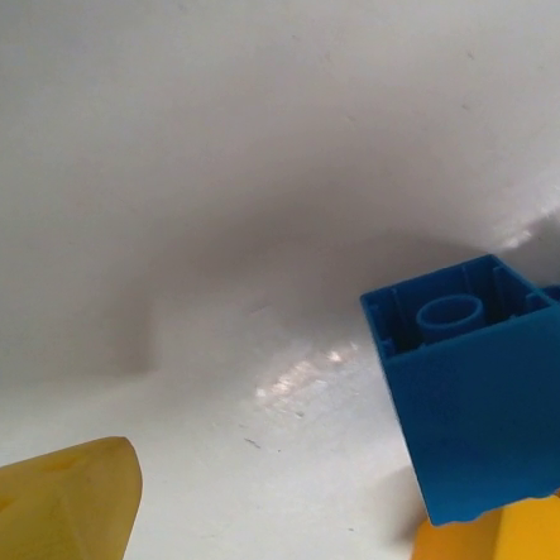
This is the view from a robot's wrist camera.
Which half of the photo could be discarded by mistake without losing the orange-yellow brick at <498, 553>, left or right?
a: right
b: left
Answer: b
With columns numbered from the right edge, is the column shift that would bring the orange-yellow brick at <498, 553> to the centre positive or negative?
a: negative
b: positive
Answer: b
